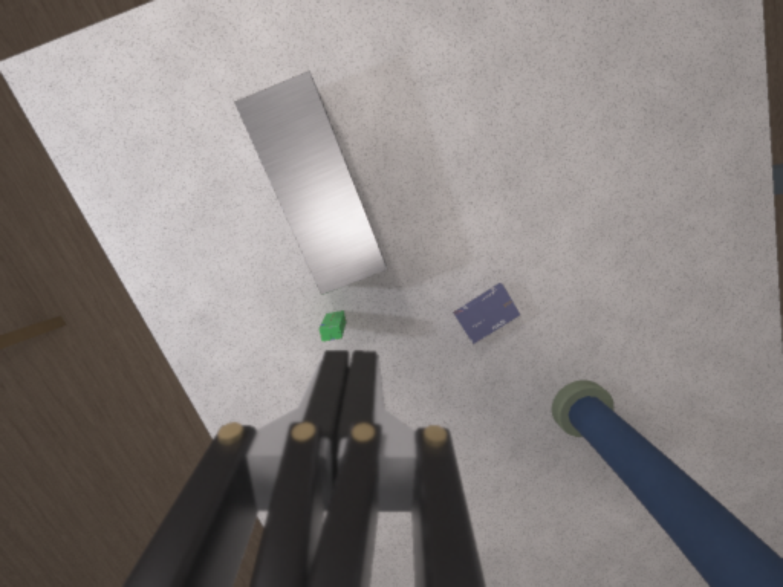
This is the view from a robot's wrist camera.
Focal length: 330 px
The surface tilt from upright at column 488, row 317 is 90°.
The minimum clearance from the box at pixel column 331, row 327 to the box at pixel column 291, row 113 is 0.039 metres.
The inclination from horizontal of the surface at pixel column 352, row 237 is 0°.
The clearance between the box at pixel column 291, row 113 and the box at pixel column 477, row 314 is 0.120 metres.
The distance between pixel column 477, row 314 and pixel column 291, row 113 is 0.335 metres.
